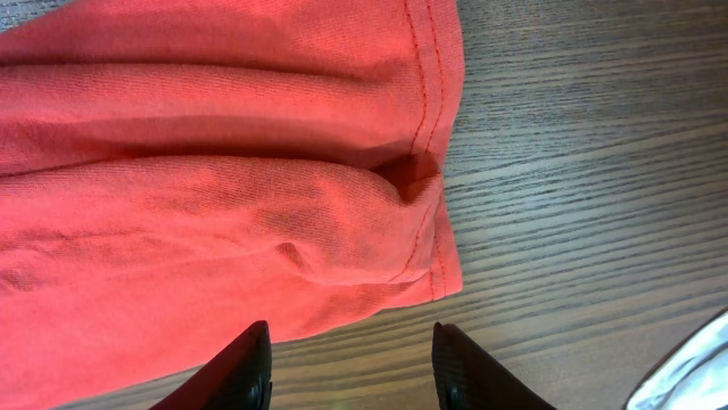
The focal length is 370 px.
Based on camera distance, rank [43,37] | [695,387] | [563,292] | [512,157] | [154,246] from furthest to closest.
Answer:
[695,387] > [563,292] > [512,157] > [154,246] > [43,37]

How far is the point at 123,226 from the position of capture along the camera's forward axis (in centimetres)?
12.9

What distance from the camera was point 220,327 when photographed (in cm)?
18.0

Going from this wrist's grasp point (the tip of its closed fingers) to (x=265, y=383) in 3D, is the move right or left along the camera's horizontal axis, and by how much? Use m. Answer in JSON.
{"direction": "left", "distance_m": 0.022}

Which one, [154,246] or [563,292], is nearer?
[154,246]

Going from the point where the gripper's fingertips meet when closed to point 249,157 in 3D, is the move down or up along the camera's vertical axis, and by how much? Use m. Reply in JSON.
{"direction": "up", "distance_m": 0.050}

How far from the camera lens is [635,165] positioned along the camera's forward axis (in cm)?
17.3

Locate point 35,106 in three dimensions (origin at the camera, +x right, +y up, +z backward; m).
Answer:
(-0.099, 0.030, -0.111)

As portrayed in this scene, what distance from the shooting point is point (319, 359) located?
0.686ft

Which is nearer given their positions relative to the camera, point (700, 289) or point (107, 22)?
point (107, 22)

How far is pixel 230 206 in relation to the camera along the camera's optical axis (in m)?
0.120

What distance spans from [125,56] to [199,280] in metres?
0.092

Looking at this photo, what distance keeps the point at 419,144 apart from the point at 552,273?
0.124 m

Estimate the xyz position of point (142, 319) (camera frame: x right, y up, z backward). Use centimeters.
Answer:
(-10.2, -5.4, -17.2)

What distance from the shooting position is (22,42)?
111 mm

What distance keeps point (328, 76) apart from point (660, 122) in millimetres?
150

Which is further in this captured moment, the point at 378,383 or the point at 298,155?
the point at 378,383

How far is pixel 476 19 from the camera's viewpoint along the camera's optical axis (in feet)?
0.423

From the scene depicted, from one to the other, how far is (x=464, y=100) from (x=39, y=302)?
196 mm

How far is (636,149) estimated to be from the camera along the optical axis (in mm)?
168

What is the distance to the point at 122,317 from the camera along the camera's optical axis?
0.168 m

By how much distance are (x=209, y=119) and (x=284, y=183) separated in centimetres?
3.3

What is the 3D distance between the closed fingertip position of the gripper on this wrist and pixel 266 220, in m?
0.051

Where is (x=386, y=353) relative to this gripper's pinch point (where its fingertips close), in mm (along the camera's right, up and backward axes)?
(15, -53, -121)

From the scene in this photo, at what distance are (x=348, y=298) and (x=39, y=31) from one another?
0.492 feet

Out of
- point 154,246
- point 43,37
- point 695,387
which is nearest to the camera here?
point 43,37

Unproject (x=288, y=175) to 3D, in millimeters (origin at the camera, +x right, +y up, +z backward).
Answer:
(-23, 9, -119)
